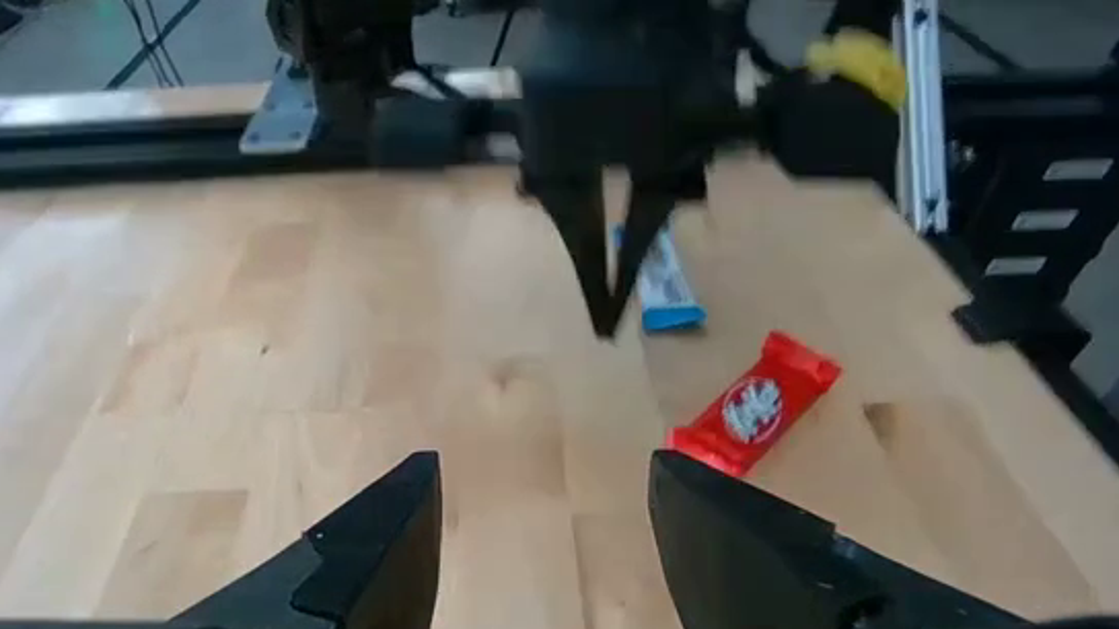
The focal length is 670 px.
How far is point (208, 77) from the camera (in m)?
2.939
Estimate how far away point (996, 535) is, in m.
0.260
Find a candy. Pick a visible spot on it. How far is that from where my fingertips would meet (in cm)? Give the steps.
Where the fingertips would meet: at (543, 492), depth: about 11.0 cm
Candy: at (745, 422), depth: about 29.6 cm
Forward = object depth - fingertip depth = 29.6 - 11.0 = 18.6 cm
Right of the fingertips: about 10.7 cm
Down from the fingertips: about 0.2 cm
Straight-line distance = sqrt(forward^2 + right^2 + down^2) = sqrt(18.6^2 + 10.7^2 + 0.2^2) = 21.5 cm
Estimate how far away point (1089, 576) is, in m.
0.246
